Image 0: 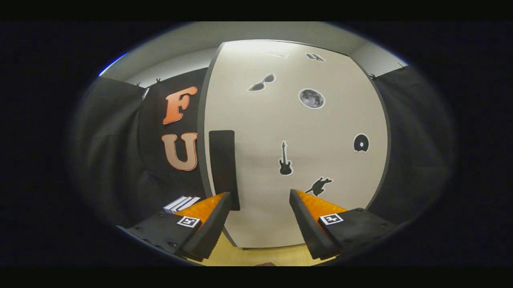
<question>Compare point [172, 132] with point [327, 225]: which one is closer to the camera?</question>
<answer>point [327, 225]</answer>
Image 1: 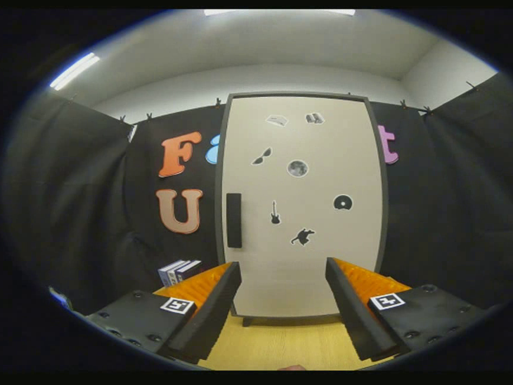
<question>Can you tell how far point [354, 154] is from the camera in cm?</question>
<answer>41.5</answer>
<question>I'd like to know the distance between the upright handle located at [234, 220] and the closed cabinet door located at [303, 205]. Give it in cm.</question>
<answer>15.7</answer>
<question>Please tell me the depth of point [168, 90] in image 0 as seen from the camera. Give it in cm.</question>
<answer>81.7</answer>
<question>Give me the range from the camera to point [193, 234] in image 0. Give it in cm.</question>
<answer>6.0</answer>
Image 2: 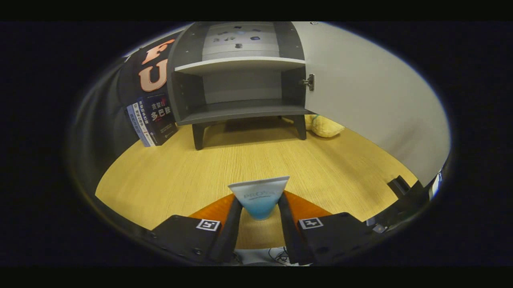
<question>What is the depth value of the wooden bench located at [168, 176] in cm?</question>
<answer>30.4</answer>
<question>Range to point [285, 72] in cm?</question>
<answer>52.8</answer>
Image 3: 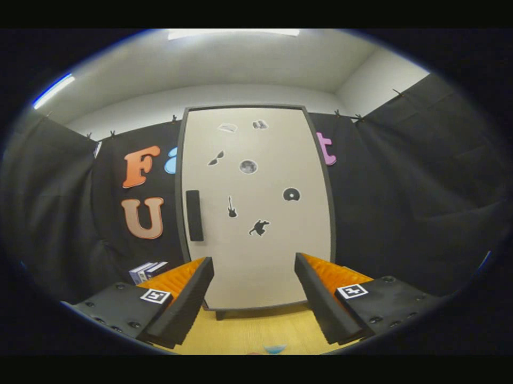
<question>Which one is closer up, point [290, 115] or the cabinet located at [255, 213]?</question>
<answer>cabinet located at [255, 213]</answer>
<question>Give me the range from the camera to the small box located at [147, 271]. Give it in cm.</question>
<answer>47.3</answer>
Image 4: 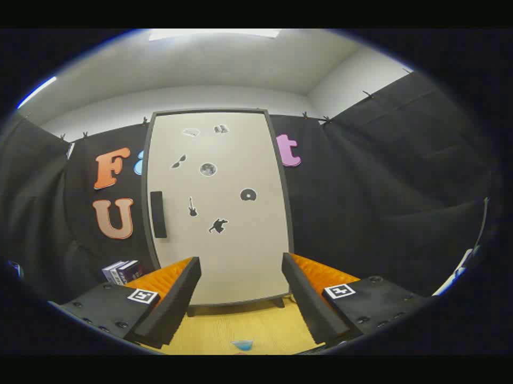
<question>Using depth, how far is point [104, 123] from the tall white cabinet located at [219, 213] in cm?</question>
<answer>234.9</answer>
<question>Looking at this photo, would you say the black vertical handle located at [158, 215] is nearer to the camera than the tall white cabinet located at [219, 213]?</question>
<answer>Yep</answer>
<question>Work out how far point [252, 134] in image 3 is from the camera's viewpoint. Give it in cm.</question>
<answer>47.2</answer>
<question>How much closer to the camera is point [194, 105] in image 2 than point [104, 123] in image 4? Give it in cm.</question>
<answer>96.7</answer>
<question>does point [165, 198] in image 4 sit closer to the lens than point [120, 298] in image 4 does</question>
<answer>Nope</answer>
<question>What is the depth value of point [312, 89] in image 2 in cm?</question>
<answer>35.7</answer>
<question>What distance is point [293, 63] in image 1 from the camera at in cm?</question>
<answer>185.9</answer>
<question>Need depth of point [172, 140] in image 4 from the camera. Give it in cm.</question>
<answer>45.6</answer>
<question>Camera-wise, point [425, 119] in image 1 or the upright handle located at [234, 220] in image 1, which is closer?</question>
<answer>upright handle located at [234, 220] in image 1</answer>
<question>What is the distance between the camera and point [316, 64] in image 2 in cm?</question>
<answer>28.7</answer>
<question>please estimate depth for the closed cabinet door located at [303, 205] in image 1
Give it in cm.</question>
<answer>41.5</answer>
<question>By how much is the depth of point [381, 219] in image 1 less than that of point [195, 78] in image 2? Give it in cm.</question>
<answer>7.7</answer>
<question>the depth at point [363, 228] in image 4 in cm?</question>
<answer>99.3</answer>
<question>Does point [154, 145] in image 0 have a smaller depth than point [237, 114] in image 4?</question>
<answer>Nope</answer>
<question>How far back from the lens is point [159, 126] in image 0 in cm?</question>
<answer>78.6</answer>
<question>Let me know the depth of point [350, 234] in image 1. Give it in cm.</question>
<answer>39.0</answer>
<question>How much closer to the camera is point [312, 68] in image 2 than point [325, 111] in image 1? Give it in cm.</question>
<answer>13.5</answer>
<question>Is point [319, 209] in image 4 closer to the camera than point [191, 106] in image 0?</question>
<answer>Nope</answer>
